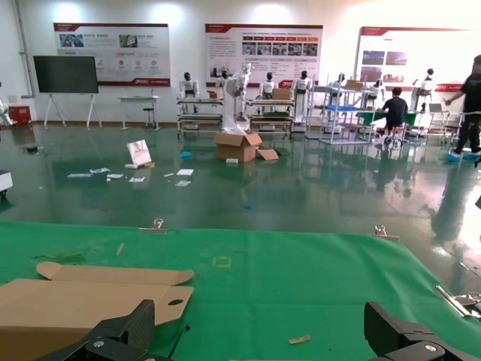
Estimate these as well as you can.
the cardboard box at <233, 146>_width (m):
0.37
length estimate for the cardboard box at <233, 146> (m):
0.63
